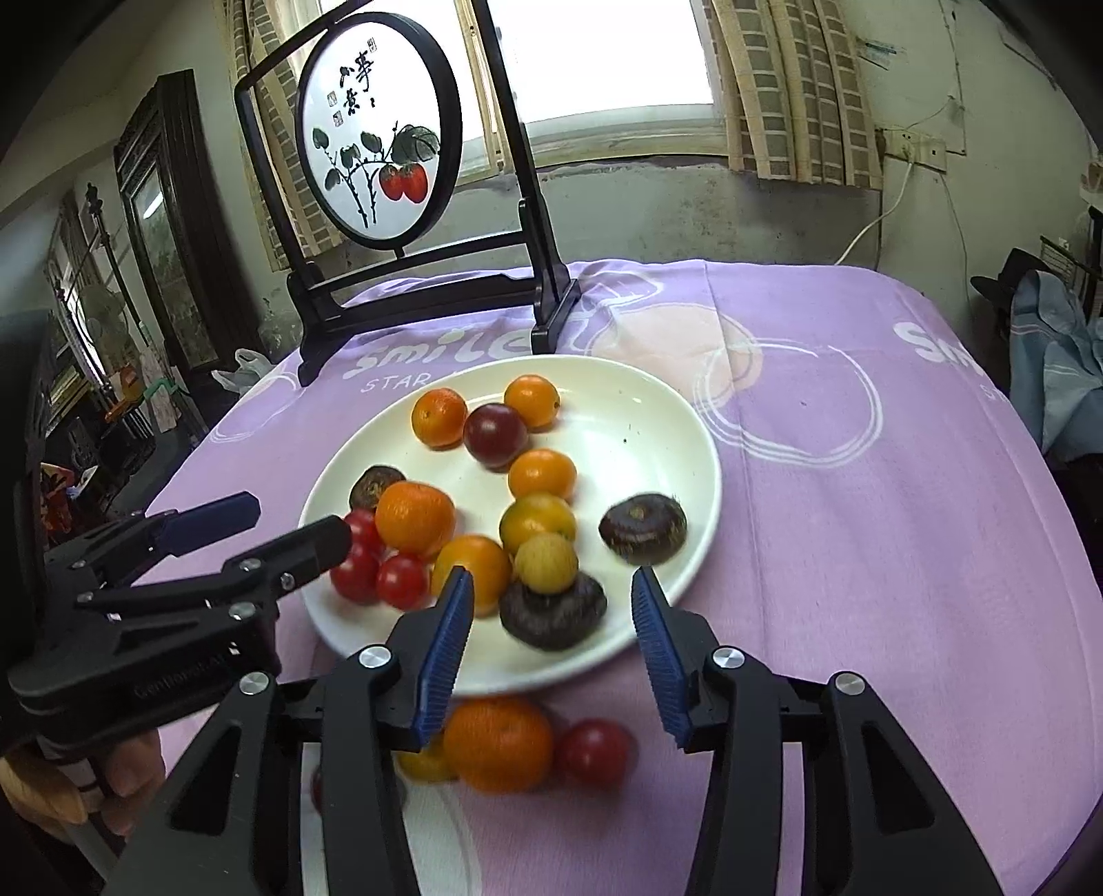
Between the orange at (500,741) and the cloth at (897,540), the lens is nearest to the orange.
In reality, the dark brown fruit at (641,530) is 4.0cm wide.
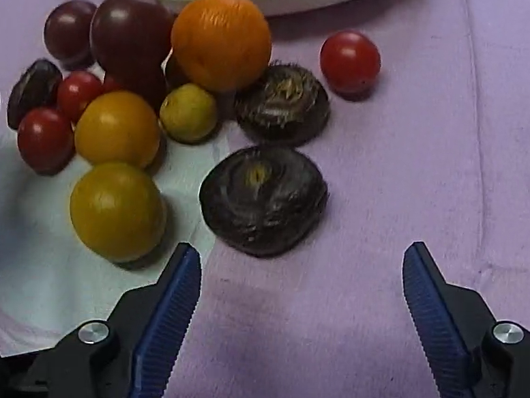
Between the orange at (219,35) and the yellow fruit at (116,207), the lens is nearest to the yellow fruit.
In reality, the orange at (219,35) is 4.0cm wide.
